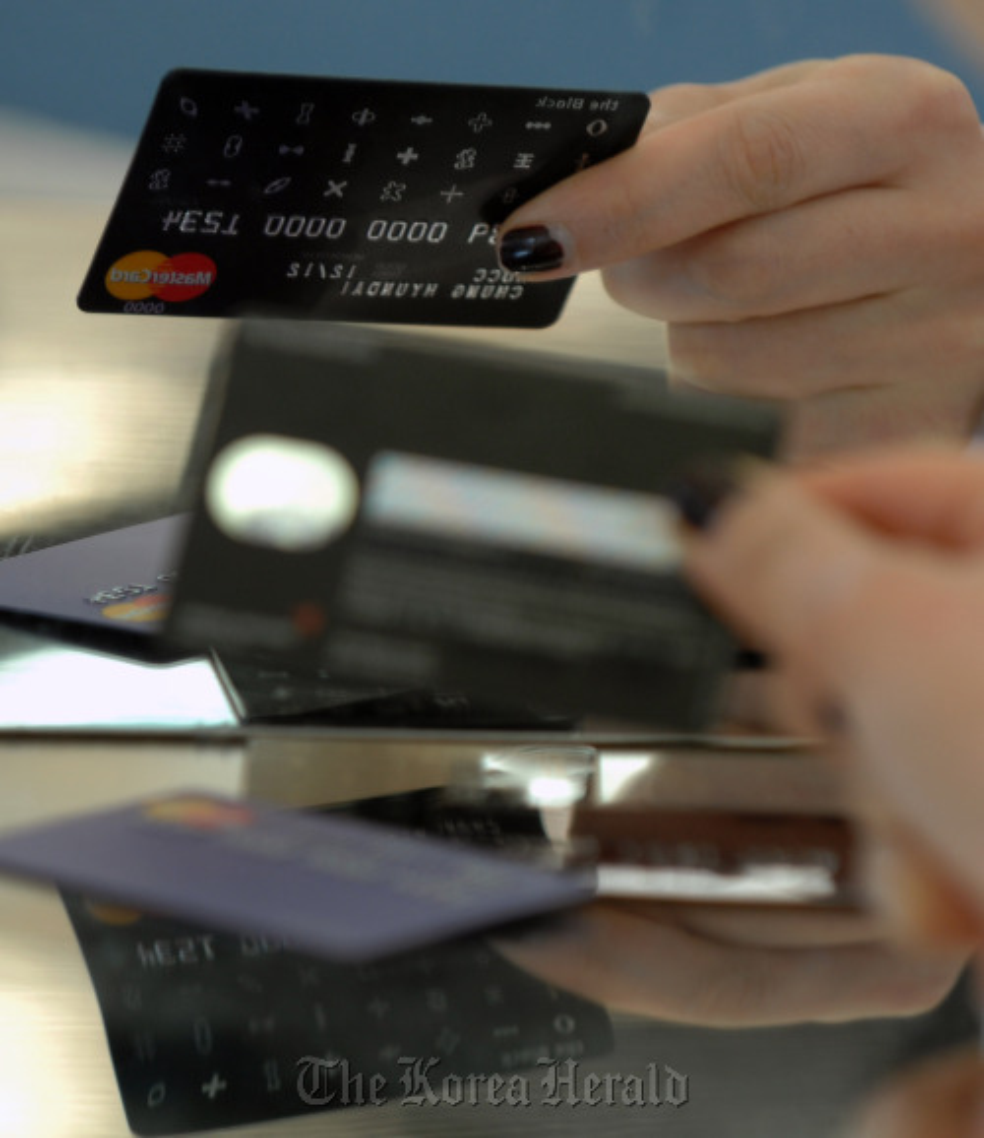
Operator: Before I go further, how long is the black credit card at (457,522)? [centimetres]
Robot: Around 7.9 centimetres, longest side.
